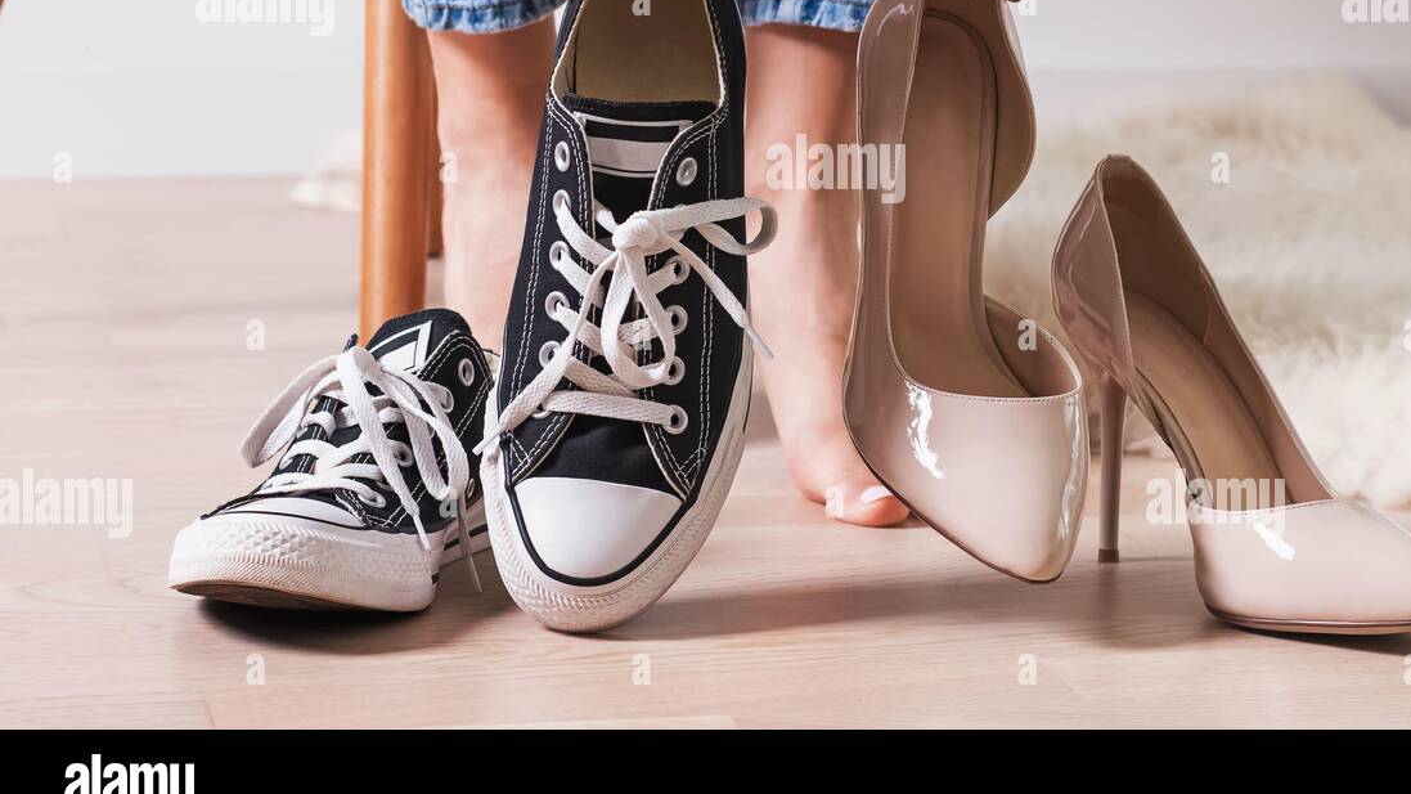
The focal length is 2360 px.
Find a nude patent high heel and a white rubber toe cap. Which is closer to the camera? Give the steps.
Nude patent high heel: pixel (929, 297), depth: about 99.1 cm
White rubber toe cap: pixel (591, 523), depth: about 85.1 cm
Depths: 85.1 < 99.1
Closer to the camera: white rubber toe cap
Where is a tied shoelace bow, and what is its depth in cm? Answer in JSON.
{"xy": [618, 303], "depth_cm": 87.4}
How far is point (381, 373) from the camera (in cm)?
91.5
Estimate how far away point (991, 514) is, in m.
0.872
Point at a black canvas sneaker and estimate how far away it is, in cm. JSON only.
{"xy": [628, 305], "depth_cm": 88.5}
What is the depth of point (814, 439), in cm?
104.3
